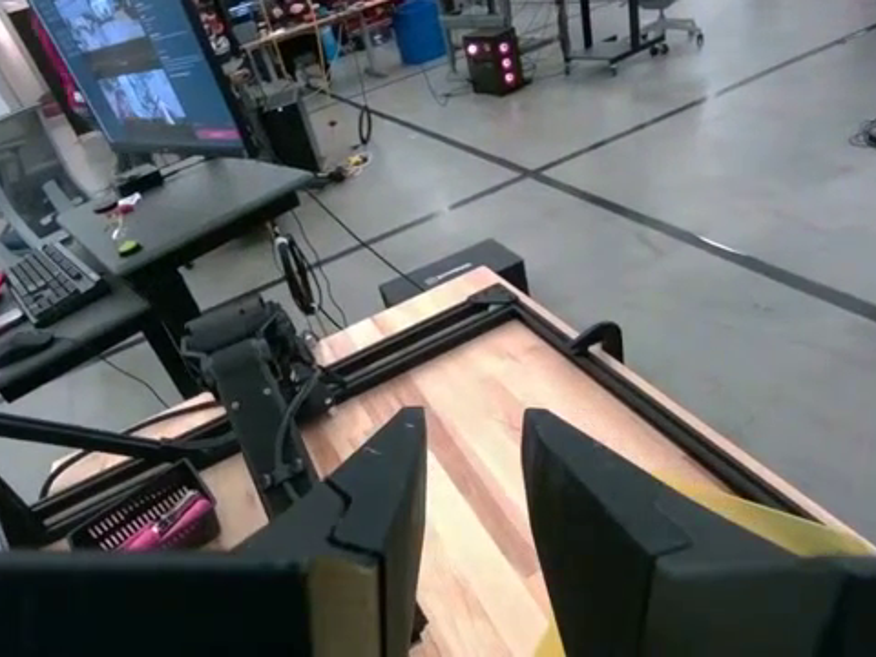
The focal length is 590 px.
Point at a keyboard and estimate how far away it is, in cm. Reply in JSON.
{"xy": [55, 285], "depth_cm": 123.7}
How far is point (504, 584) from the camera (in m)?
0.567
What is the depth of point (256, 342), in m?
0.472
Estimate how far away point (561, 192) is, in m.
3.242
